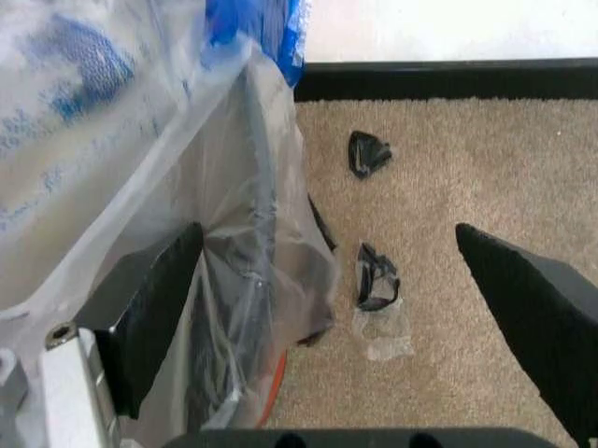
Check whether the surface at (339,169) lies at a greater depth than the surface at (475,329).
yes
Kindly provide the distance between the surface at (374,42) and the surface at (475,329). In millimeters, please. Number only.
290
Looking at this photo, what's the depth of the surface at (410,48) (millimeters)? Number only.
391
